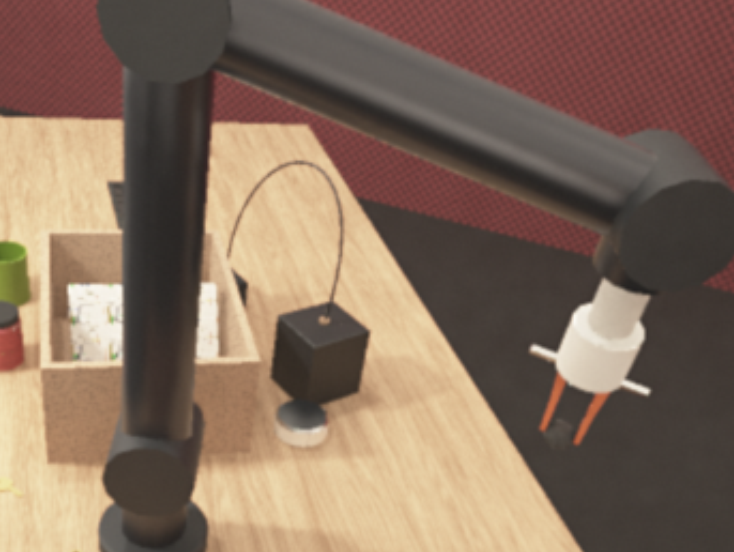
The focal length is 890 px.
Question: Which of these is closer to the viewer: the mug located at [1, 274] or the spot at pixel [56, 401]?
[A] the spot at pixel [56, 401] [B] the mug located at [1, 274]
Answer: A

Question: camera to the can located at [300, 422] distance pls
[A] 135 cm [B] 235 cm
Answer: A

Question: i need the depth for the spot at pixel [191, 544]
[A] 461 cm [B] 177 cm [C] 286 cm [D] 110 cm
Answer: D

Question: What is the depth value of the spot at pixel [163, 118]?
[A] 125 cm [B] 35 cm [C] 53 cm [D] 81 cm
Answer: D

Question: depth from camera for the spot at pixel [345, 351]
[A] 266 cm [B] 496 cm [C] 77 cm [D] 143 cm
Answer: D

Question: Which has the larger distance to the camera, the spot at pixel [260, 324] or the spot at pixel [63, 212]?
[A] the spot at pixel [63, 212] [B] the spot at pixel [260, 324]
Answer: A

